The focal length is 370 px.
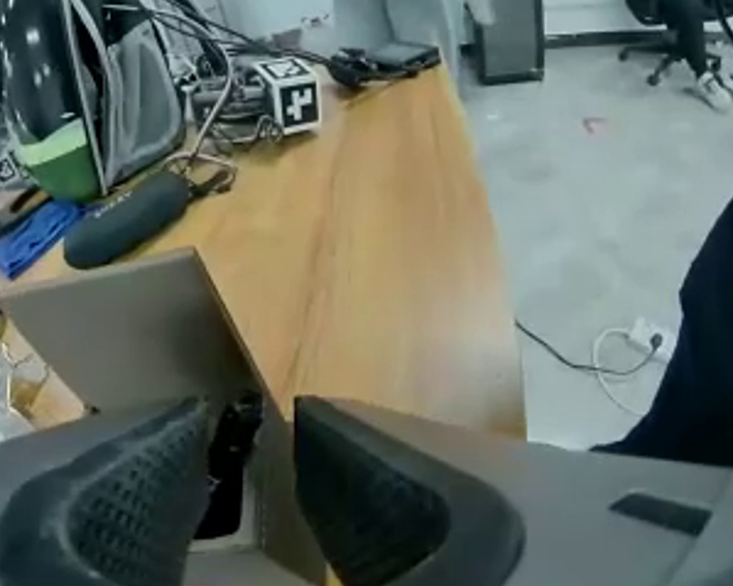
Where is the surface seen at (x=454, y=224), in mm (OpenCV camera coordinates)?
(73, -54, 309)

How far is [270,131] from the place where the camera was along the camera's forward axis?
0.43m

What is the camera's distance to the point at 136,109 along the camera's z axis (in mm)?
389

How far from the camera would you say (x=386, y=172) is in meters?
0.37

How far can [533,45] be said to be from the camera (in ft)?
6.45

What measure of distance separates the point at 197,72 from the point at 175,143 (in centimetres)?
12.1

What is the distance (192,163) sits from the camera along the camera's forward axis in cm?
45.4

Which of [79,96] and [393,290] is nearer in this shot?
[393,290]

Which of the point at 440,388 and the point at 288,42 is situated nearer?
the point at 440,388

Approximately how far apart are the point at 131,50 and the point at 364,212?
37.4cm

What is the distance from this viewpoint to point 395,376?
232mm

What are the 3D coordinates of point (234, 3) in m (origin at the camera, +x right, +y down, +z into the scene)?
(-0.827, -2.041, 1.996)

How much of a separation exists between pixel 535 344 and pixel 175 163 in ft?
3.40

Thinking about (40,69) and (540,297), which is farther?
(540,297)

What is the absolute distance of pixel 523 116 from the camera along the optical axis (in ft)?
6.02

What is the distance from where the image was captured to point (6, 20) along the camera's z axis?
232mm

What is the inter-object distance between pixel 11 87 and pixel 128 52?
0.554 feet
